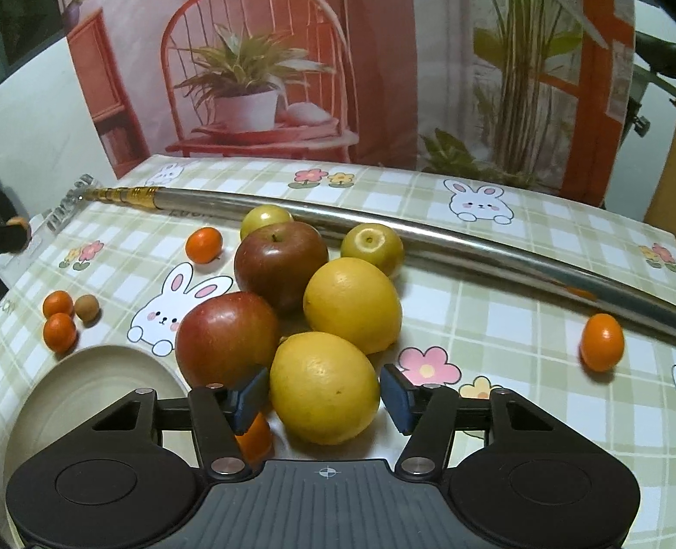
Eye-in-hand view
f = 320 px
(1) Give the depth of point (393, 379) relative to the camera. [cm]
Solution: 11.2 centimeters.
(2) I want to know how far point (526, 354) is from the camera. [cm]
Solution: 19.0 centimeters.
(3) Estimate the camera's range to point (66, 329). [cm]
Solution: 21.7 centimeters.
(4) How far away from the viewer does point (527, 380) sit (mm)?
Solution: 176 millimeters.
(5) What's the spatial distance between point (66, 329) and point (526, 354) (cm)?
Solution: 38.0 centimeters.
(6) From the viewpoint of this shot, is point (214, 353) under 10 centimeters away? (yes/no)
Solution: No.
